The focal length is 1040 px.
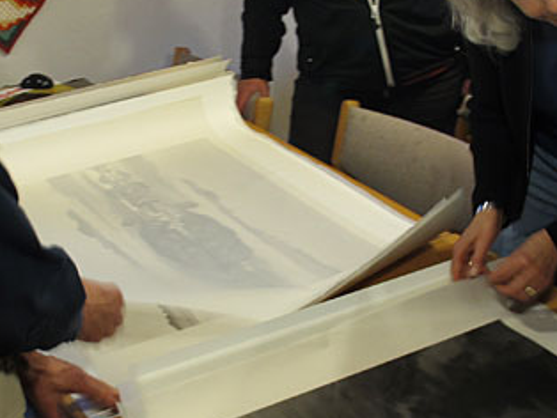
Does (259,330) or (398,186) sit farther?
(398,186)

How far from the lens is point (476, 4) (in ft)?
5.47

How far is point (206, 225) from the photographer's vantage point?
193 centimetres

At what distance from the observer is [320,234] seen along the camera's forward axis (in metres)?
1.87

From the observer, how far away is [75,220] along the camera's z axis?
6.47 feet

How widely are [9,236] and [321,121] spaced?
1.77m

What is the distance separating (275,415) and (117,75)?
7.90ft

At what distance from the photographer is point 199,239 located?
1876 millimetres

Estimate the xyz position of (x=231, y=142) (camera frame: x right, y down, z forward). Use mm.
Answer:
(-105, -147, 2306)

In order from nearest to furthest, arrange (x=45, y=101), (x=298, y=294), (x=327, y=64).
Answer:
(x=298, y=294), (x=45, y=101), (x=327, y=64)

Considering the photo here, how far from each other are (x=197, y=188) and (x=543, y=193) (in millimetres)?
665

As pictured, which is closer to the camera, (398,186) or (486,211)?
(486,211)

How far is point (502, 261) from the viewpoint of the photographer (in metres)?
1.57

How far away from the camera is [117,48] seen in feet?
11.6

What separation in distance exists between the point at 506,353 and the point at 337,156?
1007 mm

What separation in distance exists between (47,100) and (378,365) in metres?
1.17

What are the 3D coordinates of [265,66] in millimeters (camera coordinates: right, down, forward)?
(-37, -381, 2803)

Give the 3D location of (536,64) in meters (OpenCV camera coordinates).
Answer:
(0.41, -0.23, 1.71)

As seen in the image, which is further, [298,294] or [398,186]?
[398,186]

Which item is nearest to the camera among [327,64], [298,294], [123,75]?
[298,294]

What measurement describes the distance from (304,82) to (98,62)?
0.95m

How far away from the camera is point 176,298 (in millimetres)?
1658

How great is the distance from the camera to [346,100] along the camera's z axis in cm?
261
